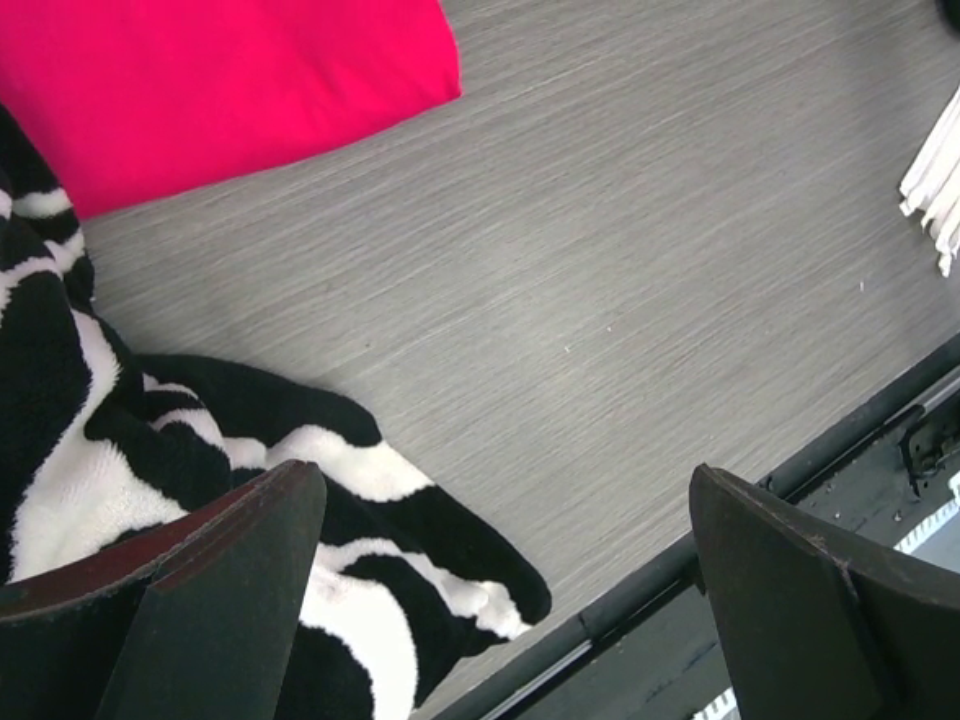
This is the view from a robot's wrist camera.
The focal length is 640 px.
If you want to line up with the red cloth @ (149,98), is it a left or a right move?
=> left
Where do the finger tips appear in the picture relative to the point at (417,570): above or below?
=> above
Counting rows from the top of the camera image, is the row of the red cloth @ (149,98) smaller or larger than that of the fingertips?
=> smaller
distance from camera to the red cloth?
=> 11 inches
